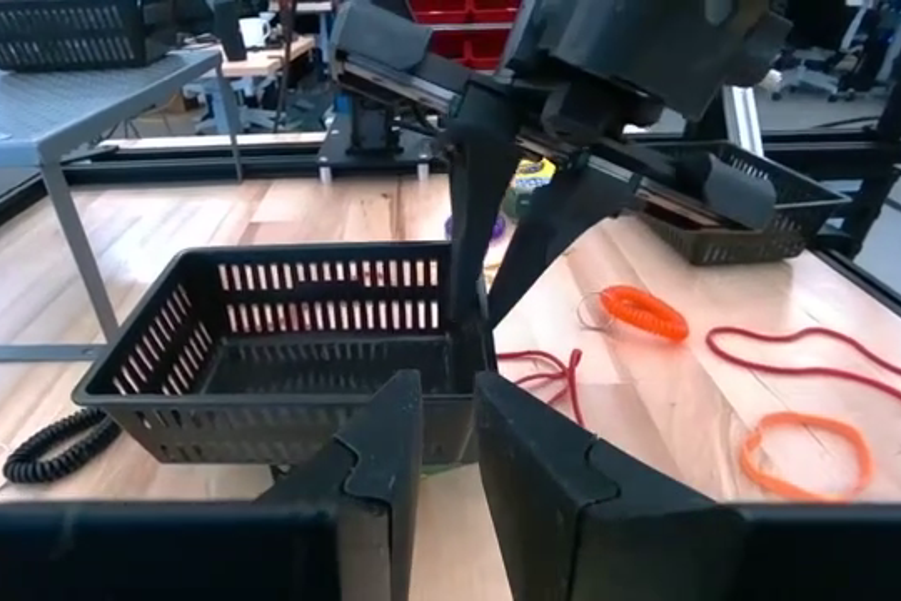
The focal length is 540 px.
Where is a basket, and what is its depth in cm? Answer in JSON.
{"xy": [271, 333], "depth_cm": 30.2}
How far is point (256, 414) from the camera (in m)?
0.192
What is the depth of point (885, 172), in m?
0.583
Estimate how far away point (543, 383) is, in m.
0.308
